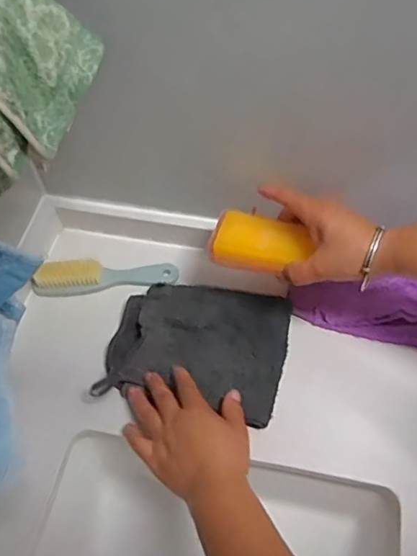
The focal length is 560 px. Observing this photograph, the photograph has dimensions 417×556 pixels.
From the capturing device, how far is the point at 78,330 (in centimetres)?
64.2

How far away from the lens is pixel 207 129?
2.009 feet

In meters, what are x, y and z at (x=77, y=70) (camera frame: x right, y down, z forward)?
(-0.098, -0.155, 0.434)

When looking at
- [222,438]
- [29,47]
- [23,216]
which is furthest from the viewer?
[23,216]

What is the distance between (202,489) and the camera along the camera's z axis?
464mm

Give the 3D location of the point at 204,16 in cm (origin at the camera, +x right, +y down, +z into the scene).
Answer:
(-0.3, -24.1, 53.3)

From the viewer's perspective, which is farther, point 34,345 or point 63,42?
point 34,345

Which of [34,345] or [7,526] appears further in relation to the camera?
[34,345]

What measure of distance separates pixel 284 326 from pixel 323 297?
60mm

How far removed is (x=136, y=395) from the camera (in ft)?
1.890

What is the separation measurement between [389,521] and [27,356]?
422mm

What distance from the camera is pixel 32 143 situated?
0.423m

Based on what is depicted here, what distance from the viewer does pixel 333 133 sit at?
1.940 feet

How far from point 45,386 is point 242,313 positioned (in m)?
0.226

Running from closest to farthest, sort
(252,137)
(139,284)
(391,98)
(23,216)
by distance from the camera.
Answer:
(391,98) → (252,137) → (139,284) → (23,216)

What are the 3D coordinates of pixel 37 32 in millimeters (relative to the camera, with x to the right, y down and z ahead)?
(-121, -173, 414)

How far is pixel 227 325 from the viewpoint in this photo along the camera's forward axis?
622mm

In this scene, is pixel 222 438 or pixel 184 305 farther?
pixel 184 305

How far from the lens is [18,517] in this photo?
56.2 cm

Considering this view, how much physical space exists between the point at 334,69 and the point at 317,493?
0.433 meters

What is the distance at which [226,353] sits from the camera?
60.7 cm

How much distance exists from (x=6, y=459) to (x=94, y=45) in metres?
0.311

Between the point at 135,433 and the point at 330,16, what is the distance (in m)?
0.432
